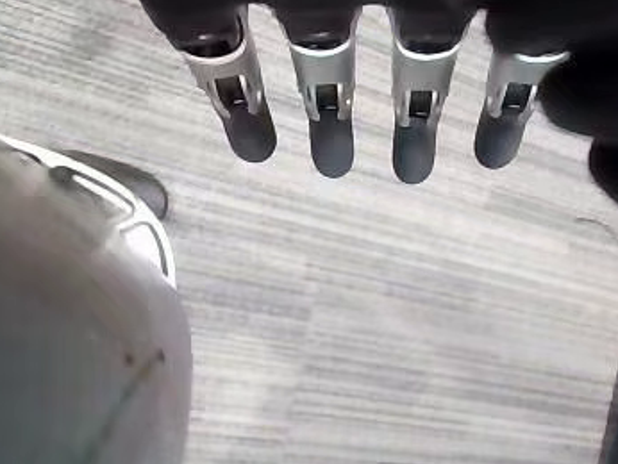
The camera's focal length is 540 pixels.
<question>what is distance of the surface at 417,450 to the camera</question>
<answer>63.6 centimeters</answer>
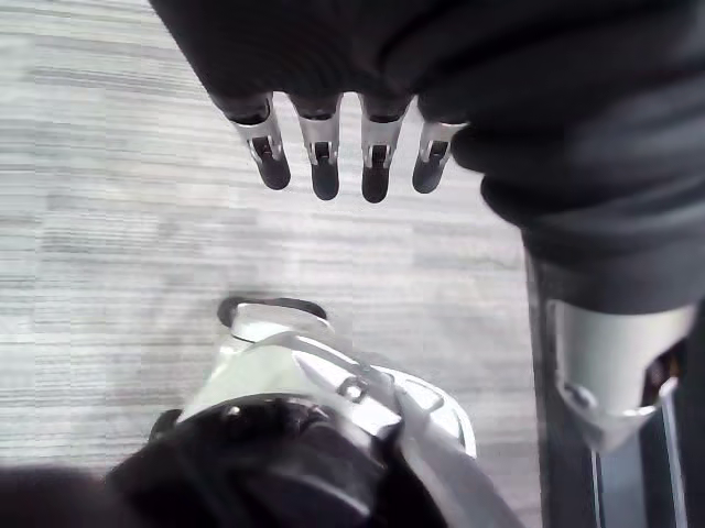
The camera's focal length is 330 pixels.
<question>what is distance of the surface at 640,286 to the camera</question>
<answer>6.5 centimeters</answer>
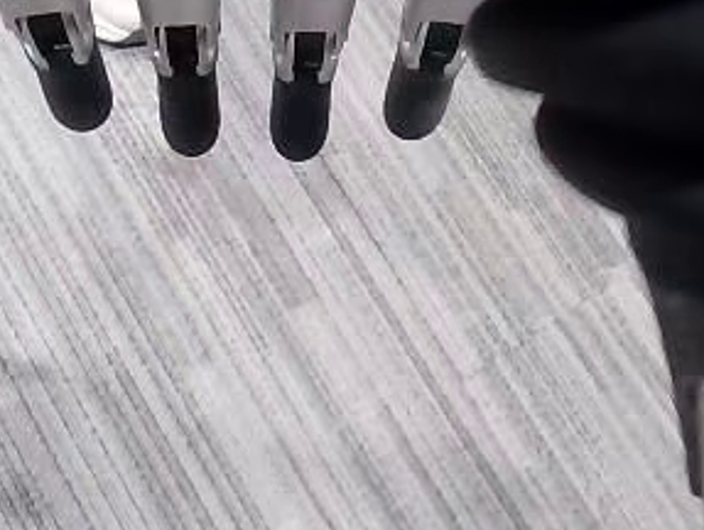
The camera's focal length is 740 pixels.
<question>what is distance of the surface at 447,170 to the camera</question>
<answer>67.3 centimeters</answer>
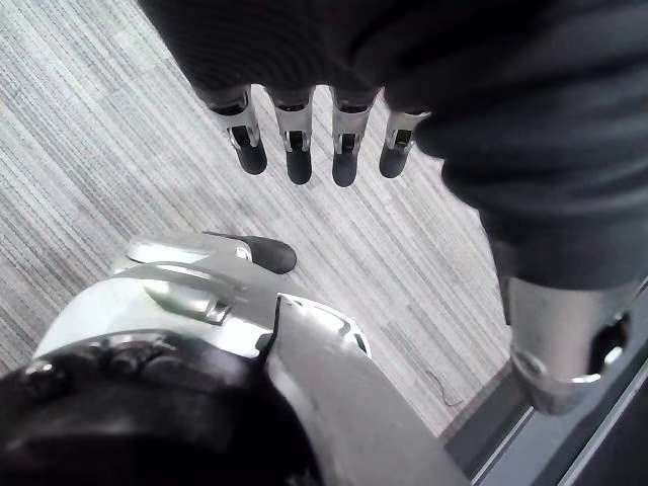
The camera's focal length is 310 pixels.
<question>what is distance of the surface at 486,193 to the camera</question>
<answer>6.6 centimeters</answer>
